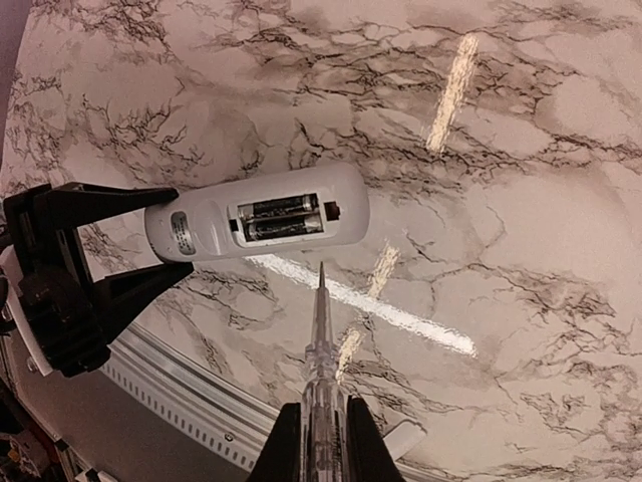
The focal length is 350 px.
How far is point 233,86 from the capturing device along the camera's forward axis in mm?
255

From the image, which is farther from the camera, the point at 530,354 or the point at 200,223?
the point at 530,354

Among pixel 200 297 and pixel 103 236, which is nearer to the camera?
pixel 200 297

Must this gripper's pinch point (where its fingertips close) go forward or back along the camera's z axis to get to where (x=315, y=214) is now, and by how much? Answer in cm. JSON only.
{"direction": "forward", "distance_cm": 8.7}

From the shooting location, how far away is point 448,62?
20.2 centimetres

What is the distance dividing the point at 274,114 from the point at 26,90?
42.6 centimetres

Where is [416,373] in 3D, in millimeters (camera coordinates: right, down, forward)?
(83, 108, 255)

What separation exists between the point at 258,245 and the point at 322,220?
0.040 meters

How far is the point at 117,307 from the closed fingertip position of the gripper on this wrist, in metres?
0.146

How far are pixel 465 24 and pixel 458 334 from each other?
224 millimetres

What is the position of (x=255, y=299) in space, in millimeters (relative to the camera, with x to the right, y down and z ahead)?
(-49, 52, 287)

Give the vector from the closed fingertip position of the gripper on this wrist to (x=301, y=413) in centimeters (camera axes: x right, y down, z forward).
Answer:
(-0.5, -0.4, -0.8)

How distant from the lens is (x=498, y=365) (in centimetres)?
23.2

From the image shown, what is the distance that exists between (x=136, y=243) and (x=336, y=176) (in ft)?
0.791

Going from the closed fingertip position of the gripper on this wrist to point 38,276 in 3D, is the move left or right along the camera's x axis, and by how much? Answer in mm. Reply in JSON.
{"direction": "left", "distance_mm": 113}

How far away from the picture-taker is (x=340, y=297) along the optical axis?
263mm

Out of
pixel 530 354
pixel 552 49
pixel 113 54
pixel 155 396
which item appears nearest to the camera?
pixel 552 49

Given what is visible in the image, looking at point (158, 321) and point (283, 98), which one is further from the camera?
point (158, 321)

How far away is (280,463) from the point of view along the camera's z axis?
62mm

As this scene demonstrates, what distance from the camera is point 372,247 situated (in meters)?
0.246

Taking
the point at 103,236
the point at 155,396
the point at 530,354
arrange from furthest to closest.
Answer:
the point at 155,396 → the point at 103,236 → the point at 530,354

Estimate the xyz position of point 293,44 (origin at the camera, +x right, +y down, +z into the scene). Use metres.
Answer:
(-0.015, -0.145, 0.232)

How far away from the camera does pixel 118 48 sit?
0.934ft

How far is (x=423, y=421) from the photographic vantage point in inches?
10.30

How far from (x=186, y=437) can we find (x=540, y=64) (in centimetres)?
51.9

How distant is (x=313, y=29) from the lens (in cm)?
22.5

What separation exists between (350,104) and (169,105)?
164 millimetres
